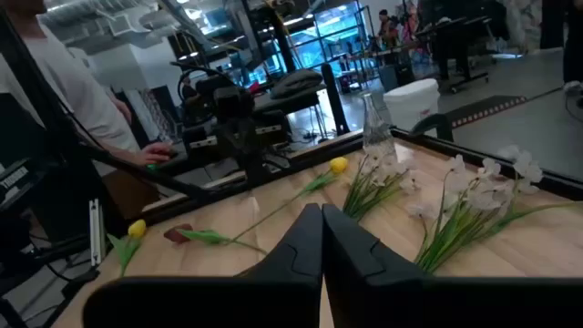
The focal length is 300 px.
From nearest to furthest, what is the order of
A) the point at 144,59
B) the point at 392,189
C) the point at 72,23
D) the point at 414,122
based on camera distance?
the point at 392,189, the point at 414,122, the point at 72,23, the point at 144,59

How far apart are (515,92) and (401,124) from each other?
6.167 ft

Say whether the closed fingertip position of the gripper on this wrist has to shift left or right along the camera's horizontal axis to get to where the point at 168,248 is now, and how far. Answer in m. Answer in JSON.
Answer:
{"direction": "left", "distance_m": 0.252}

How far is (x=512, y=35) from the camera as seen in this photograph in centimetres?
500.1

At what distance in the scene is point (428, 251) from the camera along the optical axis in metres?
0.33

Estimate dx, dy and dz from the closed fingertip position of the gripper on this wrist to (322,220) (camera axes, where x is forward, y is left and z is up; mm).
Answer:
(-21, 2, 2)

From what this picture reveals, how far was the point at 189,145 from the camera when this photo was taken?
533 mm

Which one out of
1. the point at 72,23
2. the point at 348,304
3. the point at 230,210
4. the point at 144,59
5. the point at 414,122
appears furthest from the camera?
the point at 144,59

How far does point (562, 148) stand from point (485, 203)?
90.79 inches

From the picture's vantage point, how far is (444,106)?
12.504ft

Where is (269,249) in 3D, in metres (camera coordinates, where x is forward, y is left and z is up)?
(0.457, 0.039, -0.129)

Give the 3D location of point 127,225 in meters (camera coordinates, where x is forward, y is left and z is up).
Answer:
(0.717, 0.405, -0.147)

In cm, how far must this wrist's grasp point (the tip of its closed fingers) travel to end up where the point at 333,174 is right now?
54.5

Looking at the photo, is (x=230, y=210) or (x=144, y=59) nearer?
(x=230, y=210)

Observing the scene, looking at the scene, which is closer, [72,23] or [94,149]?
[94,149]

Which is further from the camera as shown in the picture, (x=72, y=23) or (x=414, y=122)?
(x=72, y=23)

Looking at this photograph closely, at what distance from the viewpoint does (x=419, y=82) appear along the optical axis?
2538 millimetres

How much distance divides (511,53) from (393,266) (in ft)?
21.59

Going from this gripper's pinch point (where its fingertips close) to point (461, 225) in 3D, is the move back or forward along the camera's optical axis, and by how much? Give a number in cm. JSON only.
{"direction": "forward", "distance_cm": 23.3}

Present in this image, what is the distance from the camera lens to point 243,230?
540 mm

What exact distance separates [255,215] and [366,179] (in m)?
0.23

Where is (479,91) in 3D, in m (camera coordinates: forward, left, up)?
(3.877, -2.447, 0.973)

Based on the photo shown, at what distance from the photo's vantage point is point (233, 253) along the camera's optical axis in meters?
0.48

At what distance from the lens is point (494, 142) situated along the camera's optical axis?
2418 mm

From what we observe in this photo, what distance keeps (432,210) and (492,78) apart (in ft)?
16.00

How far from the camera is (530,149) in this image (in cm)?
212.8

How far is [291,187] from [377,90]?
4507 mm
